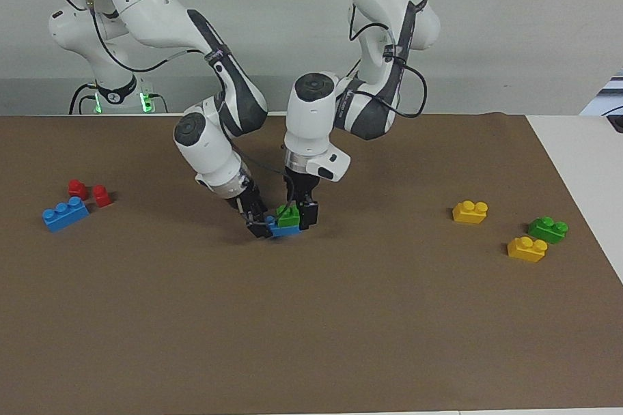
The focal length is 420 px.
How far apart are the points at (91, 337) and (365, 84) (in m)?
0.739
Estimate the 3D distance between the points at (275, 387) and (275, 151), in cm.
60.9
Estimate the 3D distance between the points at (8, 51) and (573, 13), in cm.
235.3
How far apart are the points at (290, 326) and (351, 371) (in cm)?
14.6
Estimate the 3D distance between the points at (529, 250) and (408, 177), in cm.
31.6
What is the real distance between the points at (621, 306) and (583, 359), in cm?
17.8
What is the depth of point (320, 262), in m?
0.969
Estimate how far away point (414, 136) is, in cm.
120.0
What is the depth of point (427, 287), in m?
0.934
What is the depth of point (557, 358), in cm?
85.3
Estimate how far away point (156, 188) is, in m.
1.081
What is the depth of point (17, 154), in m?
1.137
